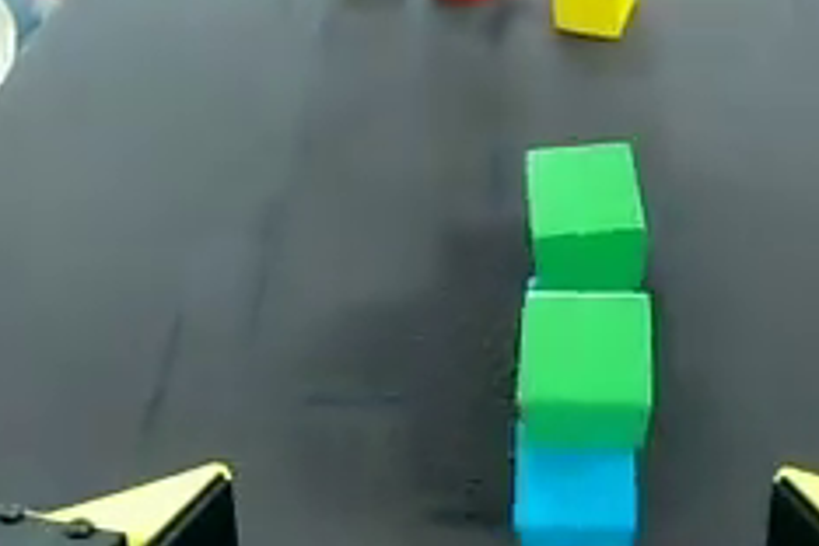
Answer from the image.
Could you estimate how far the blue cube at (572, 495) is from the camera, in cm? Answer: 18 cm
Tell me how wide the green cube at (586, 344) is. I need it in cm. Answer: 3 cm
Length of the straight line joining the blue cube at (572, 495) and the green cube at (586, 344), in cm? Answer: 4 cm
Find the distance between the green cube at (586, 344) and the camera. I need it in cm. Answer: 17 cm
